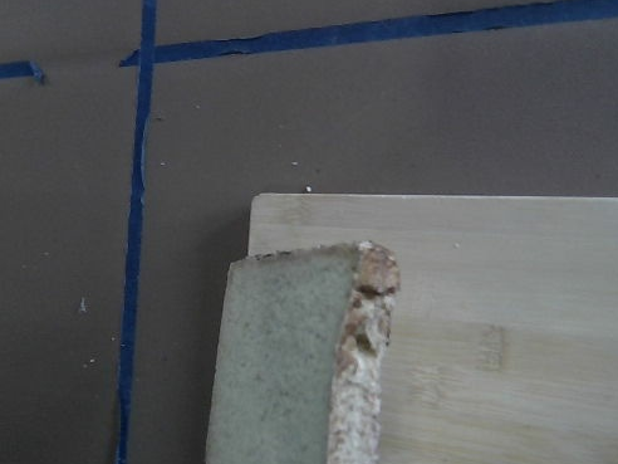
nearer to lens (the point at 133,421 / the point at 520,301) = The point at 520,301.
depth of the point at 562,443 = 22.7 cm.
the point at 526,3 observed depth = 26.0 cm.
